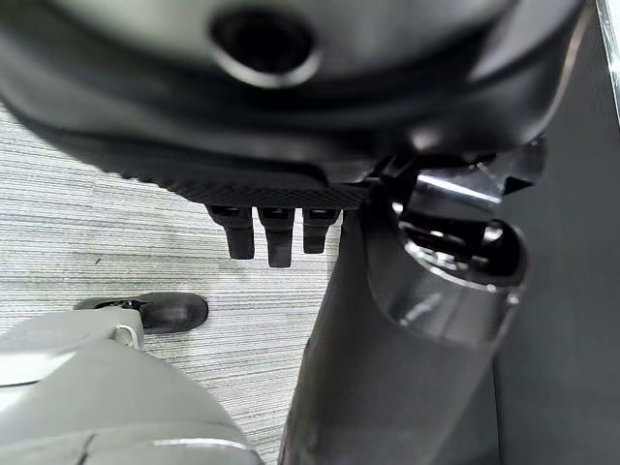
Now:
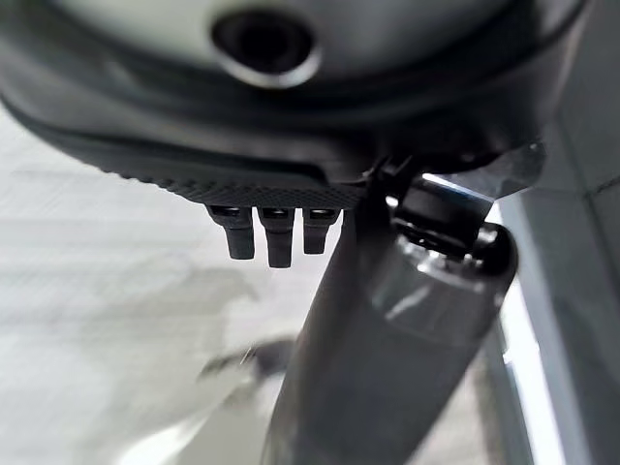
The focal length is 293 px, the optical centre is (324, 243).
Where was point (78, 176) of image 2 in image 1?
out of view
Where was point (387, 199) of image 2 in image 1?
moved
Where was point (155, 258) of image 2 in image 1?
out of view
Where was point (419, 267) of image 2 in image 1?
moved
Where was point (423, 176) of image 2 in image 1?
moved
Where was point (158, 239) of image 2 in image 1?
out of view
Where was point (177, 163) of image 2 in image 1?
on the gripper
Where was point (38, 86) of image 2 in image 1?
on the gripper
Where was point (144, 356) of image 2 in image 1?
out of view
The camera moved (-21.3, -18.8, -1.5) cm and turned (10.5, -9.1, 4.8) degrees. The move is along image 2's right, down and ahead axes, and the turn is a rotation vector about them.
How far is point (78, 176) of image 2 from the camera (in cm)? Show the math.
In image 1: out of view, so can't triangulate
Depth ≈ 58.0 cm
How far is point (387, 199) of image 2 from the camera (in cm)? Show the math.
In image 1: it moved, so can't triangulate
Depth ≈ 7.0 cm
